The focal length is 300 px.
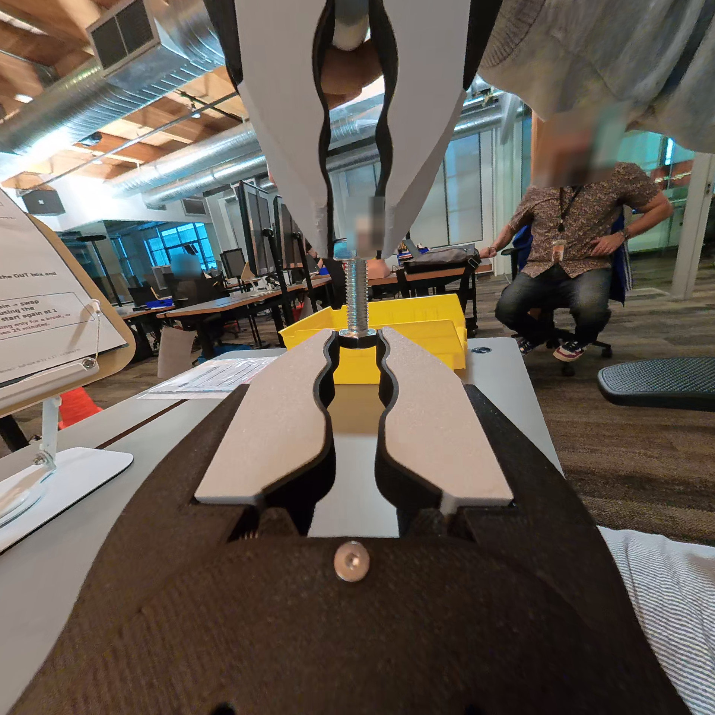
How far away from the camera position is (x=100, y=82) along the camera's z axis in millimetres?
2564

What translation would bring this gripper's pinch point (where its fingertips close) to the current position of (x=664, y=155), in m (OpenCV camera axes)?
(4.198, -2.750, 3.961)

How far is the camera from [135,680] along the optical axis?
0.039 metres

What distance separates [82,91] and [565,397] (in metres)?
4.546

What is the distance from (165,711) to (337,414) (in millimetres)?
386

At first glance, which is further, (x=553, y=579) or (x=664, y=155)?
(x=664, y=155)

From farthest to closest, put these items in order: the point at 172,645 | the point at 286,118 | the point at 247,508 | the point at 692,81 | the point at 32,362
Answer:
1. the point at 32,362
2. the point at 692,81
3. the point at 286,118
4. the point at 247,508
5. the point at 172,645

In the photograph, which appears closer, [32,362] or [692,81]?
[692,81]

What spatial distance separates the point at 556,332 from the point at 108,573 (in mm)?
2506

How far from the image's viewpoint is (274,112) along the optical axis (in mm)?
91

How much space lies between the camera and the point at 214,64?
8.068ft

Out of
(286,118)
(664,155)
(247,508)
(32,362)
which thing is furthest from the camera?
(664,155)

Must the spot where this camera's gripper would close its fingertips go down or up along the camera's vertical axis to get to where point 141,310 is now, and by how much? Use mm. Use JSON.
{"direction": "up", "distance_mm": 631}

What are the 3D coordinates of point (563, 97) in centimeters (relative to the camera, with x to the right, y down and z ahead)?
(14.2, -17.9, 20.7)

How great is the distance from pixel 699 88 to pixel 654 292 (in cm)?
437.3

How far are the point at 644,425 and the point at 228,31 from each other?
190.9 centimetres

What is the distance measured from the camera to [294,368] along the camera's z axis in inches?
4.05

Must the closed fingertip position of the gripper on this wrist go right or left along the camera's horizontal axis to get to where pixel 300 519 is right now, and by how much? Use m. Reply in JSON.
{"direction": "left", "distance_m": 0.045}

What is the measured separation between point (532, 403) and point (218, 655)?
39.8 cm

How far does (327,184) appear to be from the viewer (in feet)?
0.329

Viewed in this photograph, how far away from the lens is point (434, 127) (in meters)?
0.096

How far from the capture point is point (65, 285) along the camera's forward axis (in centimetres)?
35.8

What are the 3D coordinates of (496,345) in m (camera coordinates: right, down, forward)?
(0.265, -0.022, 0.573)

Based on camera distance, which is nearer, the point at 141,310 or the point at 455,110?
the point at 455,110

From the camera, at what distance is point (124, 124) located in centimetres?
438.9

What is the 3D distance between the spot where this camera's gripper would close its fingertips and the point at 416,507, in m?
0.088

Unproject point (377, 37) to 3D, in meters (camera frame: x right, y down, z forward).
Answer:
(0.006, -0.103, 0.097)
